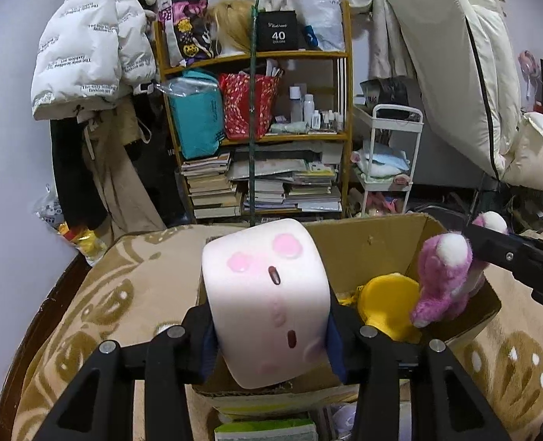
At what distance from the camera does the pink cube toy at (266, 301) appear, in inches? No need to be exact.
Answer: 3 inches
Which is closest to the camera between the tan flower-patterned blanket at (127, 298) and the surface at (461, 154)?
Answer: the tan flower-patterned blanket at (127, 298)
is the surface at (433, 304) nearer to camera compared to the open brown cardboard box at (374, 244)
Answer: yes
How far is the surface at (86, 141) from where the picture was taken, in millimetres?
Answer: 632 millimetres
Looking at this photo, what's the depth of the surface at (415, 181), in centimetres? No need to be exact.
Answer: 122 centimetres
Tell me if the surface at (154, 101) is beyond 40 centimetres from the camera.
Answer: yes
